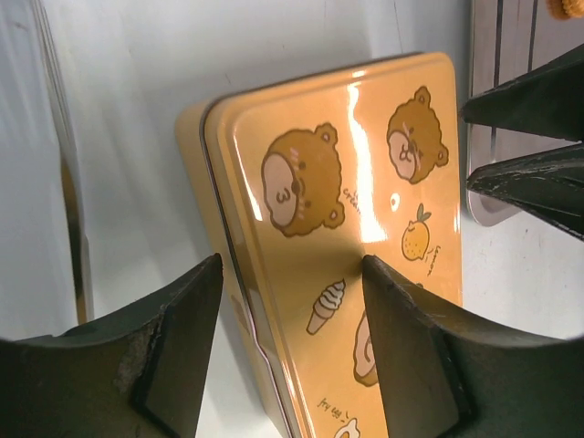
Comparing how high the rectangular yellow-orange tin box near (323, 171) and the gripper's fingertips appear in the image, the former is higher.
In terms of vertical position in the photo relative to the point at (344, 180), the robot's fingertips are further down.
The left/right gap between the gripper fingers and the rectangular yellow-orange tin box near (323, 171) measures 1.2 cm to the right.
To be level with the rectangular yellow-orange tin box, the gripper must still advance 1.7 cm.
